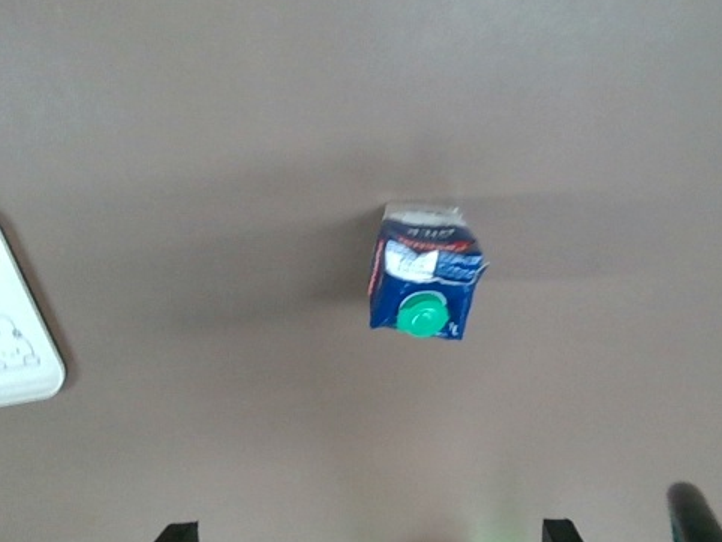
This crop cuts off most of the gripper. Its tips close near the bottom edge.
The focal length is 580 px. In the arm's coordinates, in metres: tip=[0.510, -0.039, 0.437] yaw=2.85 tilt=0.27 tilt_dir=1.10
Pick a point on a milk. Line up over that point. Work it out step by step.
Milk: at (427, 279)
Spot straight below the gripper: (405, 280)
Error right in the image ≈ 0.014 m
Error up in the image ≈ 0.001 m
Image right, in the arm's axes = (cos(yaw), sin(yaw)) = (cos(2.85), sin(2.85)) = (-0.958, 0.287)
Image up, in the arm's axes = (-sin(yaw), cos(yaw)) = (-0.287, -0.958)
Move = error right * image right + error up * image up = 0.014 * (-0.958, 0.287) + 0.001 * (-0.287, -0.958) = (-0.014, 0.003) m
New position = tip + move = (0.510, -0.039) + (-0.014, 0.003) = (0.496, -0.036) m
Distance to move = sqrt((-0.014)^2 + 0.003^2) = 0.014 m
Lined up before the move (within 0.02 m)? 0.014 < 0.02, so yes
